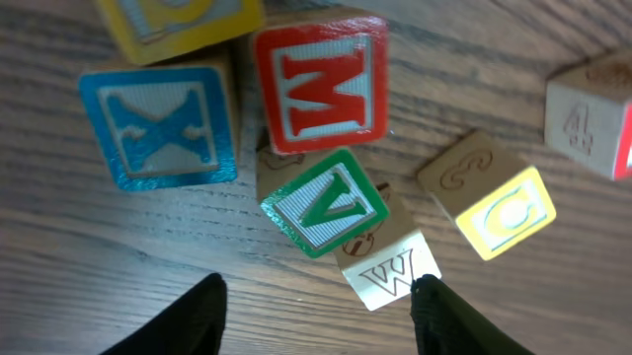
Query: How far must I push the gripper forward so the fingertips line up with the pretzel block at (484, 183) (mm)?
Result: 24
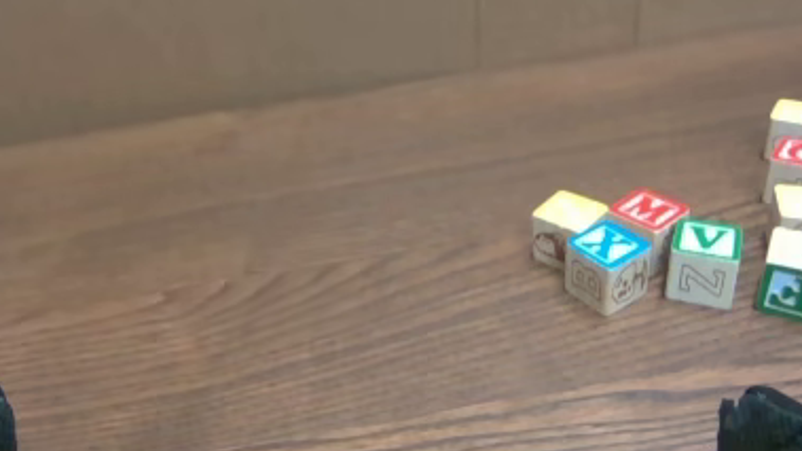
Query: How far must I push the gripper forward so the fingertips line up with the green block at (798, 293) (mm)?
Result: 187
